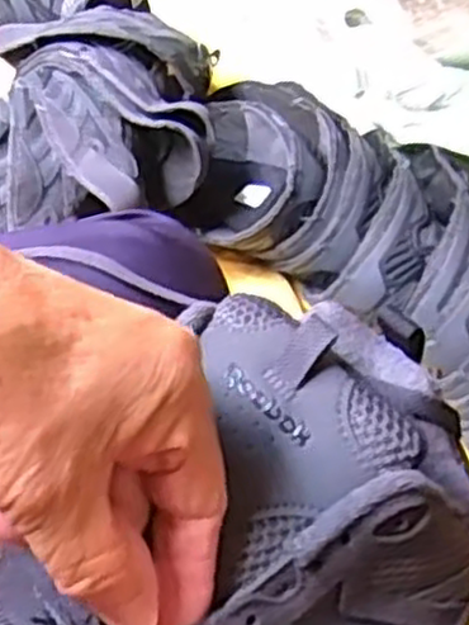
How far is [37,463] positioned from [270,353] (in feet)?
0.330

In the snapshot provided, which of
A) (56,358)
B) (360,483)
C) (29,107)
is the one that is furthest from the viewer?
(29,107)

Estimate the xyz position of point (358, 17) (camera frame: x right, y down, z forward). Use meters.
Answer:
(0.142, -0.335, 0.988)

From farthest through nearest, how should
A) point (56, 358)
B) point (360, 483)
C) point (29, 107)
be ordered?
point (29, 107) > point (360, 483) > point (56, 358)

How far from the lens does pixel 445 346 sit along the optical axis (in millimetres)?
768

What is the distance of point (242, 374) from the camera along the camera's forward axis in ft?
0.997

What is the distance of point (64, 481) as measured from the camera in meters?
0.233

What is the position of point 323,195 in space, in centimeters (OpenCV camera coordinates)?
(8.0, -10.6, 80.6)

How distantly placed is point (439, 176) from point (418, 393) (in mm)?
656

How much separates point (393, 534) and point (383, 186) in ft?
1.874

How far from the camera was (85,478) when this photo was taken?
238 mm

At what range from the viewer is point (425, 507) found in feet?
0.950

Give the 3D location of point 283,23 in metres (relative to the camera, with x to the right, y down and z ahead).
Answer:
(0.062, -0.357, 1.073)

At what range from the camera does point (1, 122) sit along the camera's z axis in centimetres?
76.7

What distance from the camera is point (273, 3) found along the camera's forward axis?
1096 mm

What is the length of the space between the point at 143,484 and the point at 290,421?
0.176ft

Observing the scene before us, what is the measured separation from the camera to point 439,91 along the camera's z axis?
0.934m

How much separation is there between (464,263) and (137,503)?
0.553 metres

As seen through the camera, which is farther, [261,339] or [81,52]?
[81,52]

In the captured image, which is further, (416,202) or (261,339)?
(416,202)

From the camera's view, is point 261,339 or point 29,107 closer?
point 261,339

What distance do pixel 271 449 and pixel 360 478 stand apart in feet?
0.092

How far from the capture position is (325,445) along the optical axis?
11.57 inches
